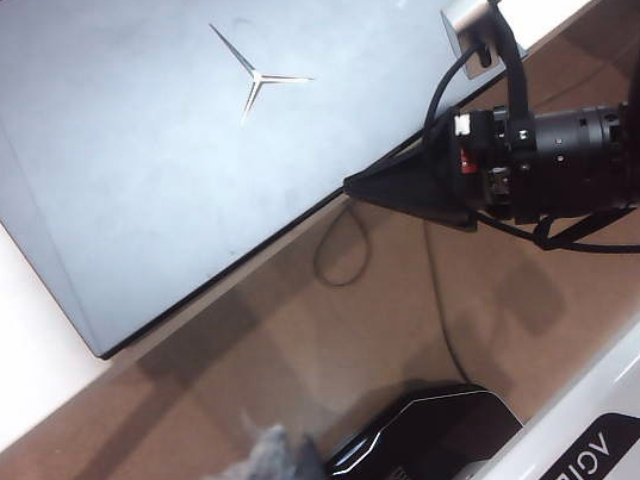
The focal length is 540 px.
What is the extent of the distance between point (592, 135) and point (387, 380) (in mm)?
873

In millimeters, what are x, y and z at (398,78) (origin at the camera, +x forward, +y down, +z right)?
(398, -120, 58)

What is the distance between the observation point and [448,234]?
3.931 ft

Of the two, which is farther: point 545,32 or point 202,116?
point 545,32

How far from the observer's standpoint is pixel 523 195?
28.8 centimetres

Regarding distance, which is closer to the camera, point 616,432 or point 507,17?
point 616,432

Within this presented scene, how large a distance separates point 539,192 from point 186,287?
0.684 feet

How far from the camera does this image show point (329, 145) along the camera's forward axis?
0.371m

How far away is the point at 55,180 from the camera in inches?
13.42

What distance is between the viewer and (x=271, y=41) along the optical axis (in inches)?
15.59

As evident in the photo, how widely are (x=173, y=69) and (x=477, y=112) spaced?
0.699ft

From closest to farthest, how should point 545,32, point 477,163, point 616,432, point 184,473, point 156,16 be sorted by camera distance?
point 477,163, point 616,432, point 156,16, point 545,32, point 184,473

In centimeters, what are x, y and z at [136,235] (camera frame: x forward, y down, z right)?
(33.5, -0.3, -11.2)

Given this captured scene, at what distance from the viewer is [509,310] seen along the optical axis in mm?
1151

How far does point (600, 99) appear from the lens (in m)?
1.381

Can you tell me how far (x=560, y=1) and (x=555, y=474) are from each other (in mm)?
386

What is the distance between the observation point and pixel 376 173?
33.0cm

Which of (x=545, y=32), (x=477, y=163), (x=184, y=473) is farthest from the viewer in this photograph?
(x=184, y=473)

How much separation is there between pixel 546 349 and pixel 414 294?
302mm

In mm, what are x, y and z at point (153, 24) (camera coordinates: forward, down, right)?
(388, -152, -118)

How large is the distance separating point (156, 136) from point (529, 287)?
100.9cm

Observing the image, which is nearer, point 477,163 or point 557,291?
point 477,163

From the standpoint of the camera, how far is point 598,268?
47.58 inches
